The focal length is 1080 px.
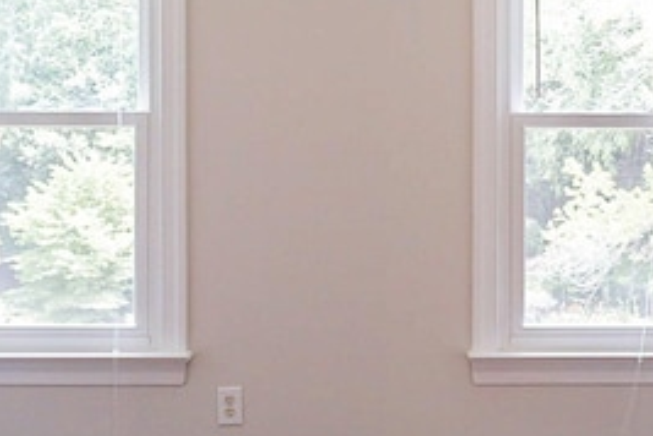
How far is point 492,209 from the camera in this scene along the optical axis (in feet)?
11.3

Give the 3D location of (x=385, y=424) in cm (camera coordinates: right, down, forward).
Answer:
(19, 66, 349)

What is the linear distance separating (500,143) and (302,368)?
962mm

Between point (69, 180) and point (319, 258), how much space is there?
2.76 feet

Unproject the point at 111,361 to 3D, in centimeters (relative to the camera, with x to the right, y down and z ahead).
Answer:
(-68, 45, 347)

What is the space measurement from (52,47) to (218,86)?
0.55m

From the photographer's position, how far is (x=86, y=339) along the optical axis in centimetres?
353

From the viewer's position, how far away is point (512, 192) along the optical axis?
346 cm

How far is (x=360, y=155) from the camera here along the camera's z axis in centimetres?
345

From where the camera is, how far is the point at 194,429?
3511 millimetres

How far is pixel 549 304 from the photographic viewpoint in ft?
11.5

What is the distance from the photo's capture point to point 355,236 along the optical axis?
11.4 ft

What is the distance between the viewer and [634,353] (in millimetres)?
3459

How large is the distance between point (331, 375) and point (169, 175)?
0.82m

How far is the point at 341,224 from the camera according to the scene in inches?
136

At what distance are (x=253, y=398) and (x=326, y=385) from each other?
0.24 metres

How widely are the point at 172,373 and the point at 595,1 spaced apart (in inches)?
71.4

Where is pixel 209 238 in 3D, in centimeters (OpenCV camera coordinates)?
(-37, 7, 347)
